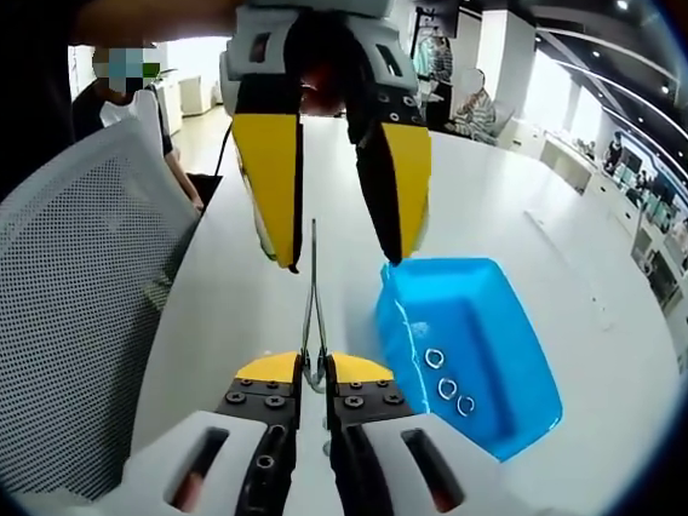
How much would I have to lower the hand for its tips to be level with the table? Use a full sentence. To bring its tips level with the table, the hand must descend 6.0 cm.
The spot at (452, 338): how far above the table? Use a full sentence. Measured up from the table, the spot at (452, 338) is at 0.0 cm.
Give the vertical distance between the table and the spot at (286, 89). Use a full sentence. Relative to the table, the height of the spot at (286, 89) is 17.6 cm.
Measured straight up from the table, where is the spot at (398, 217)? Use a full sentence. The spot at (398, 217) is 14.2 cm above the table.
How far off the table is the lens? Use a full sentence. The camera is 18.8 cm above the table.
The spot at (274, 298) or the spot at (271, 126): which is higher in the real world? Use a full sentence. The one that's higher is the spot at (271, 126).
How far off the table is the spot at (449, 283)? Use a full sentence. The spot at (449, 283) is 2.8 cm above the table.
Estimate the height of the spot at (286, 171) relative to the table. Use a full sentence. Relative to the table, the height of the spot at (286, 171) is 15.4 cm.
